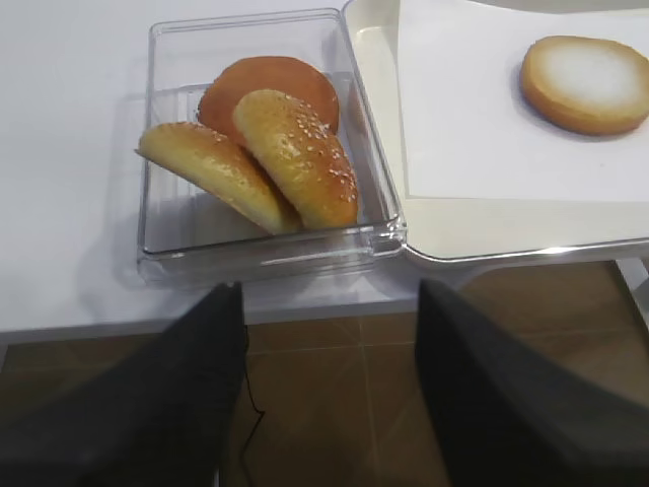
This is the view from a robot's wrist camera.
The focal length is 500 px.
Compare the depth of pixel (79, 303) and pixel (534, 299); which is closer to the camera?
pixel (79, 303)

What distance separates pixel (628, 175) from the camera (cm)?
about 33 centimeters

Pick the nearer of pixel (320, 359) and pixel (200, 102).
pixel (200, 102)

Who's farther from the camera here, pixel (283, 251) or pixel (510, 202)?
pixel (510, 202)

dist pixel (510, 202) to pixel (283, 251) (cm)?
about 16 centimeters

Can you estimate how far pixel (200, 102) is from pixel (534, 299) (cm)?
about 105 centimeters

